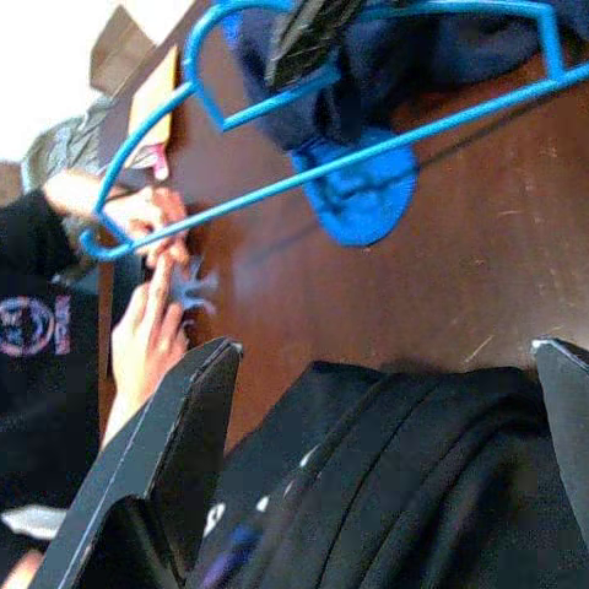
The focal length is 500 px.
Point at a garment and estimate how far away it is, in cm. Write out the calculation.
Pixel: (23, 334)
Edges: (23, 196), (23, 550)
Apparent span = 550 - 196 = 354 px
True span ~ 43.9 cm
Depth = focal length * true span / apparent span = 500 * 43.9 / 354 = 62.0 cm
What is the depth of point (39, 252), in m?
0.675
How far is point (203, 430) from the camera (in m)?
0.085
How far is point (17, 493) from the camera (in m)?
0.574
